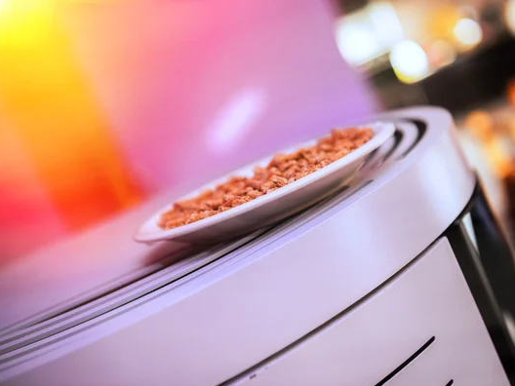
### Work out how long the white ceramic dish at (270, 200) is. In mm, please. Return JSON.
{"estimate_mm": 207}

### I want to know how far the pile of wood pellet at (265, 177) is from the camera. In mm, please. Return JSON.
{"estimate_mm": 663}

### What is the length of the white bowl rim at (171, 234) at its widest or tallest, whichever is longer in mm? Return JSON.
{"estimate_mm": 211}

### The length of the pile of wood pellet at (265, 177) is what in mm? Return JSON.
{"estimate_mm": 195}

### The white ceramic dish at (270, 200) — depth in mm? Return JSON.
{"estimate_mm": 562}

